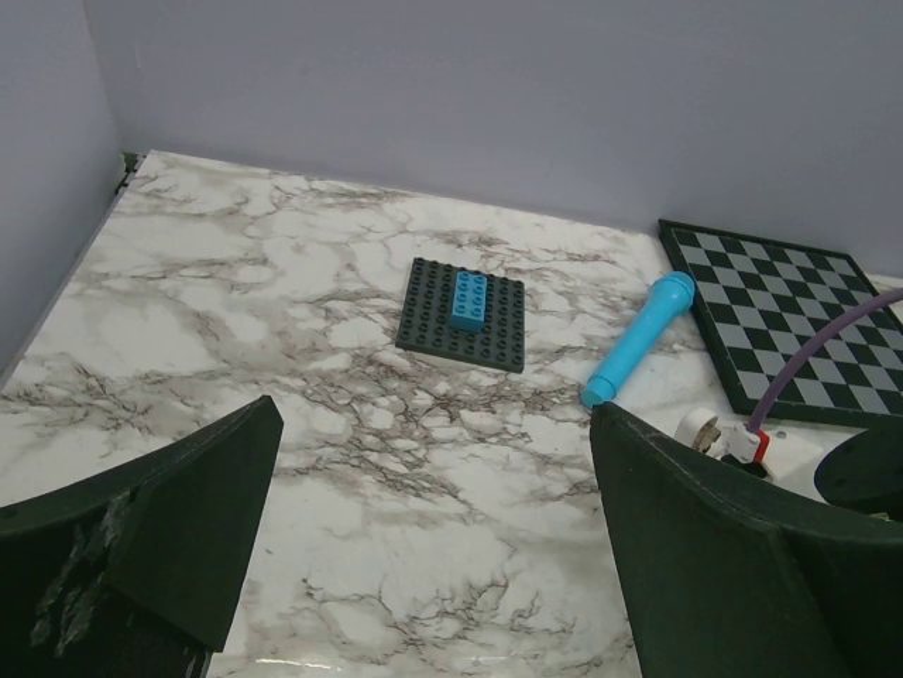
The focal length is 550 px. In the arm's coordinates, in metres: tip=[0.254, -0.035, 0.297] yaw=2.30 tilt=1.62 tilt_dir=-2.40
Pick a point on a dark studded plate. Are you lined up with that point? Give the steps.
Dark studded plate: pixel (494, 346)
Spot straight below the gripper: (347, 669)
Gap right in the image ≈ 0.107 m
Gap up in the image ≈ 0.288 m
Image right, in the arm's axes = (cos(yaw), sin(yaw)) = (cos(2.30), sin(2.30)) = (-0.666, 0.746)
Image up, in the arm's axes = (-sin(yaw), cos(yaw)) = (-0.746, -0.666)
Move = gap right × image right + gap up × image up = 0.107 × (-0.666, 0.746) + 0.288 × (-0.746, -0.666) = (-0.286, -0.112) m
Goal = tip + move = (0.254, -0.035) + (-0.286, -0.112) = (-0.032, -0.147) m
Distance to move = √((-0.286)² + (-0.112)²) = 0.307 m
Lined up (within 0.02 m)? 0.307 ≥ 0.02, so no
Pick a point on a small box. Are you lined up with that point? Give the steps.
Small box: pixel (469, 307)
Spot straight below the gripper: (347, 669)
Gap right in the image ≈ 0.076 m
Gap up in the image ≈ 0.315 m
Image right, in the arm's axes = (cos(yaw), sin(yaw)) = (cos(2.30), sin(2.30)) = (-0.666, 0.746)
Image up, in the arm's axes = (-sin(yaw), cos(yaw)) = (-0.746, -0.666)
Move = gap right × image right + gap up × image up = 0.076 × (-0.666, 0.746) + 0.315 × (-0.746, -0.666) = (-0.286, -0.153) m
Goal = tip + move = (0.254, -0.035) + (-0.286, -0.153) = (-0.032, -0.188) m
Distance to move = √((-0.286)² + (-0.153)²) = 0.324 m
Lined up (within 0.02 m)? 0.324 ≥ 0.02, so no
